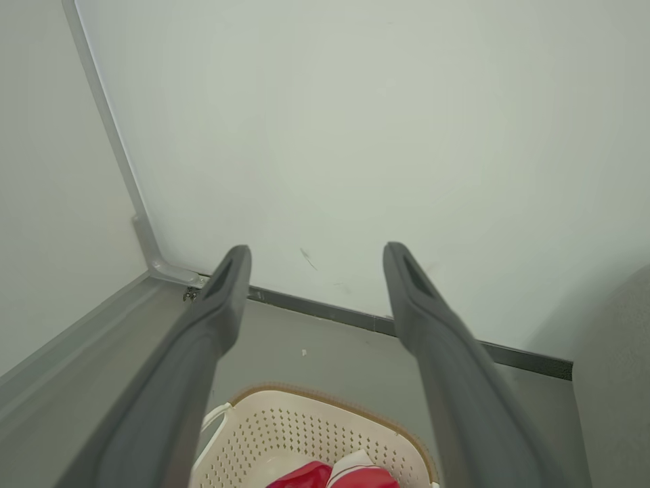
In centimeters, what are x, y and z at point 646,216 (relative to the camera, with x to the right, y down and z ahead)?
(43.2, -3.7, 45.9)

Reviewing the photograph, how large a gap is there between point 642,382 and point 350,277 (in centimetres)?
47.2

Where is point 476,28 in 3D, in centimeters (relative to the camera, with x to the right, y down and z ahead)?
(19.4, -27.5, 42.9)

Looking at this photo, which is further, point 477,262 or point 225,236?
point 225,236

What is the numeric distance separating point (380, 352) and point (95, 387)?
0.638m

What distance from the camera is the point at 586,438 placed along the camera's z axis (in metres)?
0.431

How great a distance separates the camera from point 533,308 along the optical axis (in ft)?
1.958

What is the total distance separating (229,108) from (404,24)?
343 millimetres

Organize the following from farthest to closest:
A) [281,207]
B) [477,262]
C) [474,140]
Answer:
[281,207] → [477,262] → [474,140]

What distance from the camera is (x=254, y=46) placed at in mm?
549

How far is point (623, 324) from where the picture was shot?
405 mm

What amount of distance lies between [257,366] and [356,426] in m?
0.325

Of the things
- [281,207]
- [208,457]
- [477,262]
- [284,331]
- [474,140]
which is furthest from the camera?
[284,331]

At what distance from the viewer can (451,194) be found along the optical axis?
1.810ft

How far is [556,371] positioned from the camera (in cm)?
63.8

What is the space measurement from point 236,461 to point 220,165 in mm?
553

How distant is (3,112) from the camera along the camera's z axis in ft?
1.806

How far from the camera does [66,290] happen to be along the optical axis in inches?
27.72

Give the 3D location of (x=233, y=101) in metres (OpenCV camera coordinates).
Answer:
(-0.174, -0.272, 0.616)

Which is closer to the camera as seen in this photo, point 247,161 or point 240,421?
point 240,421

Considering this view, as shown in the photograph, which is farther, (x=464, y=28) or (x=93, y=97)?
(x=93, y=97)

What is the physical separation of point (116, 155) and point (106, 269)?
0.286 m

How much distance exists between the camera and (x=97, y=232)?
2.480 feet
